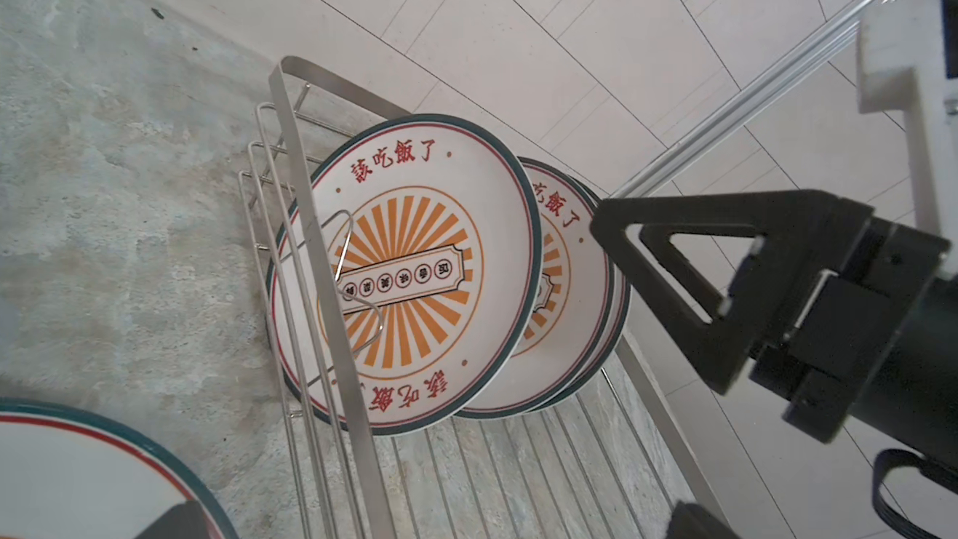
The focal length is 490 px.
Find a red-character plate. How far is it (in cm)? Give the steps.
Pixel: (558, 343)
Opposite edges: (522, 412), (578, 184)
Size in the image = sqrt((578 - 522)^2 + (412 - 184)^2) = 235 px
True size ≈ 14.9 cm
Depth = focal length * true size / size in the image = 490 * 14.9 / 235 = 31.1 cm
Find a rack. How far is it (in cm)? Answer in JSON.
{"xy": [481, 534], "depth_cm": 34.9}
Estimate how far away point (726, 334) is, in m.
0.17
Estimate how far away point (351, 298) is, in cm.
30.1
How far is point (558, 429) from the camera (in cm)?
48.7
